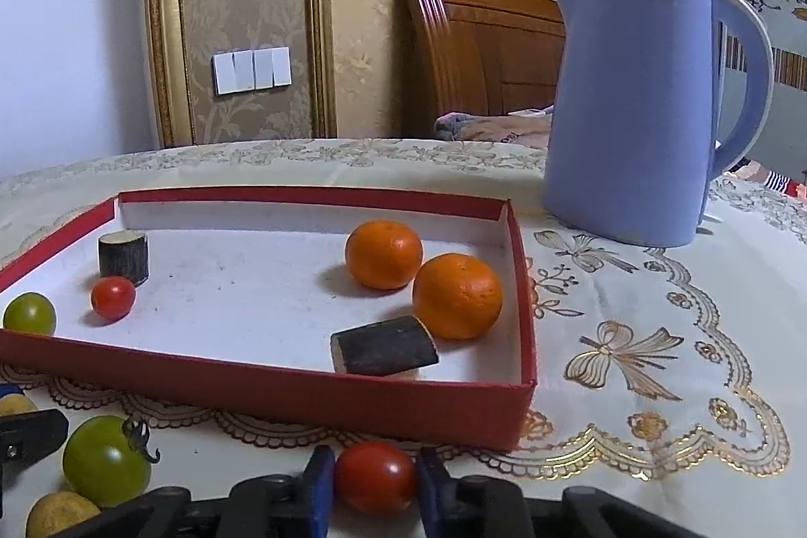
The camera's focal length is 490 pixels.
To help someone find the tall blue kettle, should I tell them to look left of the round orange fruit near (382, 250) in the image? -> no
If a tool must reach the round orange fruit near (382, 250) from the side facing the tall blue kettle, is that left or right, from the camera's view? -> right
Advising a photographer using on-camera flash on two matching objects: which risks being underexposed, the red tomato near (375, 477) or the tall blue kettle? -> the tall blue kettle
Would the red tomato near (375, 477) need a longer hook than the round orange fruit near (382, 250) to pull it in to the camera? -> no
